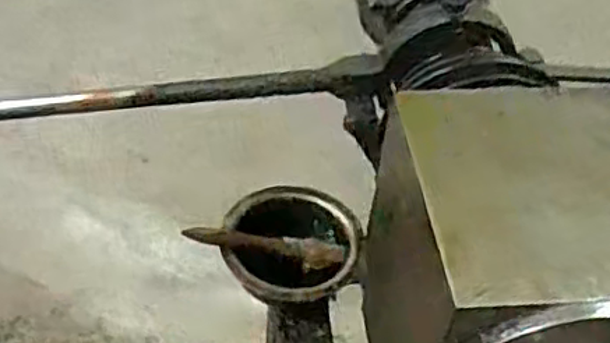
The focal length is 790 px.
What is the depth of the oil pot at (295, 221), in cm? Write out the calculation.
Edges: (220, 250), (359, 250)
True size across the line of sight ≈ 13.3 cm
Size in pixels = 359 - 220 = 139 px
Depth = focal length × true size / size in pixels = 790 × 13.3 / 139 = 75.6 cm
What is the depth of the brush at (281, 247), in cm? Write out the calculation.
Edges: (182, 235), (346, 255)
True size across the line of sight ≈ 15.5 cm
Size in pixels = √((346 - 182)² + (255 - 235)²) = 165 px
Depth = focal length × true size / size in pixels = 790 × 15.5 / 165 = 74.2 cm
